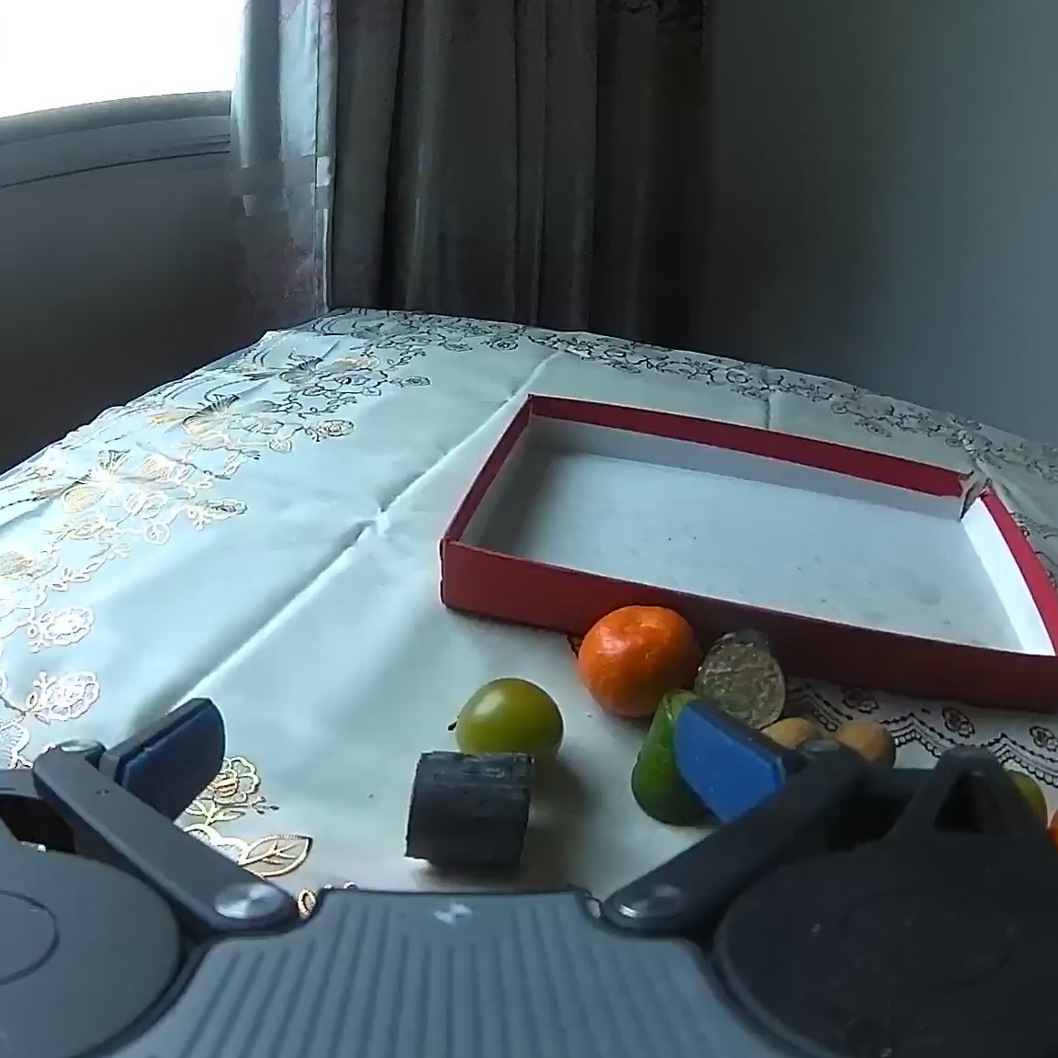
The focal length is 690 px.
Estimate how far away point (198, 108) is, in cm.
73.8
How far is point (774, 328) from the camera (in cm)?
120.6
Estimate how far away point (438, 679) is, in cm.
26.6
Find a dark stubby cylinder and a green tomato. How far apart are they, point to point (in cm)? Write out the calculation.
Dark stubby cylinder: at (472, 804), depth ≈ 17.8 cm
Green tomato: at (508, 716), depth ≈ 21.4 cm
Offset in the image plane ≈ 2.0 cm
Depth offset = 21.4 - 17.8 = 3.6 cm
Distance = √(offset in the image plane² + depth offset²) = √(2.0² + 3.6²) = 4.1 cm
